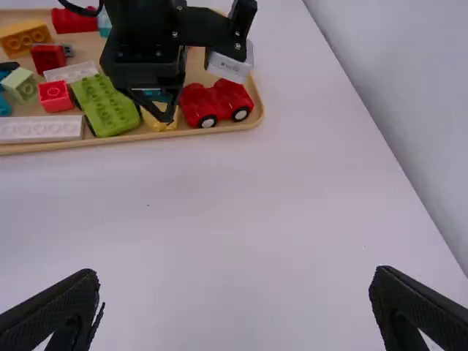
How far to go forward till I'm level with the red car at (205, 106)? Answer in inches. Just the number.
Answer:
12
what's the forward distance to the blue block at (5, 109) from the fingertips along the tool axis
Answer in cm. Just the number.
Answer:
27
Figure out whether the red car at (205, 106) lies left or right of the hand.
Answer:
left
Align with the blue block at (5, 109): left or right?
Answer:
left
